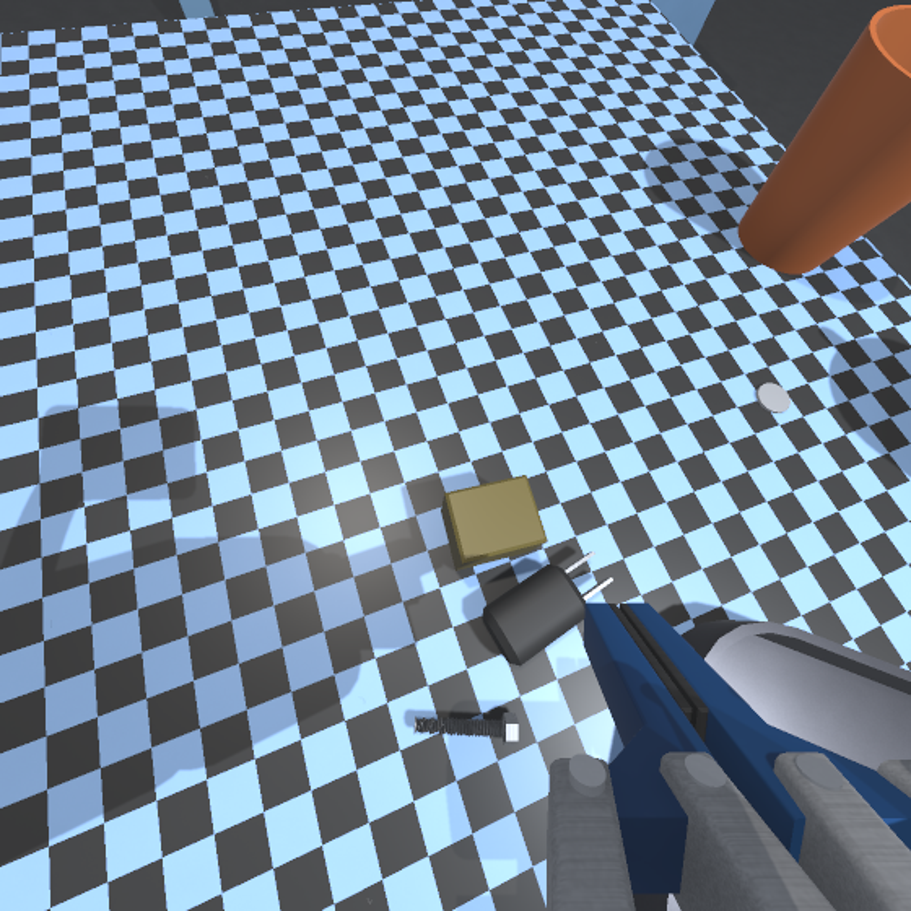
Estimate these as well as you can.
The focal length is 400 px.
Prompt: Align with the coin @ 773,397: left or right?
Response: Right

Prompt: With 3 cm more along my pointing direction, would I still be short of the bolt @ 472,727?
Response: Yes

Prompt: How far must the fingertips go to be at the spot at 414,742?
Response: Approx. 10.6 cm

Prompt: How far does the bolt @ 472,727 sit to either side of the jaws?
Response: Left by 3.3 cm

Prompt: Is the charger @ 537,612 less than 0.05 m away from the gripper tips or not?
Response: No

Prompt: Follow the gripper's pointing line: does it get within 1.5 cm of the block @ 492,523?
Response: No

